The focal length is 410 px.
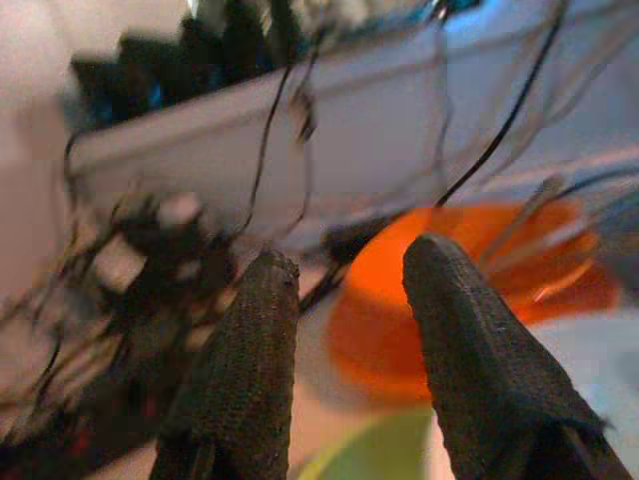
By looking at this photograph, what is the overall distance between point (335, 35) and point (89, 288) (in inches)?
16.69

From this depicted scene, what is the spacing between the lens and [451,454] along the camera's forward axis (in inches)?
2.82

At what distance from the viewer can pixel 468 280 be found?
7.6 cm

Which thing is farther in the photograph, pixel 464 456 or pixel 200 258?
pixel 200 258

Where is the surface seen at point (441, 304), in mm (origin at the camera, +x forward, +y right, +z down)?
(78, 23, 12)

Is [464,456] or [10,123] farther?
[10,123]

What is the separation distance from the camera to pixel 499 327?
65 mm

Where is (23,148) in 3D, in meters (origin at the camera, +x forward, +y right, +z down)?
(0.529, -0.396, -0.126)

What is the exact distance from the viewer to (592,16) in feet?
1.351

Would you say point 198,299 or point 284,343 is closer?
point 284,343

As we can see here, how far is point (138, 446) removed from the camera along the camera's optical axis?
0.334 m

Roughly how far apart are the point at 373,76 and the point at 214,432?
47.5cm

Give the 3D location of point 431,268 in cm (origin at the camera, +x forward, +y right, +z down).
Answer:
(8.5, 2.3, 0.5)

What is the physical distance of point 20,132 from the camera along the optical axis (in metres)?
0.529

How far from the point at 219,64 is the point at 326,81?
0.162 meters

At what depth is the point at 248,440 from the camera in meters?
0.058

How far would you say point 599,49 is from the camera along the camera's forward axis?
428 mm

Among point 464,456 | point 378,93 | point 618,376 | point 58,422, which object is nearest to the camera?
point 464,456

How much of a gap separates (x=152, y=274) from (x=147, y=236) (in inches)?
1.90

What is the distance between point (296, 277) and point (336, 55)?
42.6 centimetres

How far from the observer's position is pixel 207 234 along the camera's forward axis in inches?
21.00

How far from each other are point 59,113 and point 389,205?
500 mm

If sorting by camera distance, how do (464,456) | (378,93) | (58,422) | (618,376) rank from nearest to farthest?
(464,456) → (618,376) → (58,422) → (378,93)
